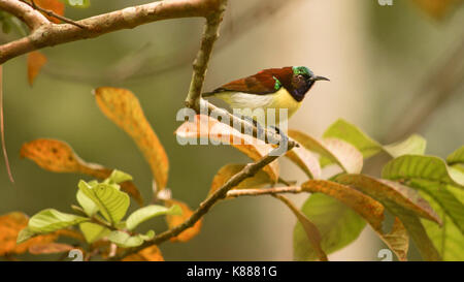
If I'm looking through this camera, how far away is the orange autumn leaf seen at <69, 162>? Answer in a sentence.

In this image, the depth of the orange autumn leaf seen at <69, 162> is roughly 23.8 in.

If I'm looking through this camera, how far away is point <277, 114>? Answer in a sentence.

In this image, the depth of point <277, 114> is roughly 20.9 in.

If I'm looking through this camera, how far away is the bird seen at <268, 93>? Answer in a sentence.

In this image, the depth of the bird seen at <268, 93> is roughly 21.3 in.

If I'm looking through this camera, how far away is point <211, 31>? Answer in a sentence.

In this image, the depth of point <211, 31> is roughly 17.2 in.

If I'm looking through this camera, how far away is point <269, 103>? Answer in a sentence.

In this image, the depth of point <269, 103> is roughly 21.2 in.

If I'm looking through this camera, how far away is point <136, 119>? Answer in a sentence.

In this image, the depth of point <136, 119> is roughly 23.6 in.

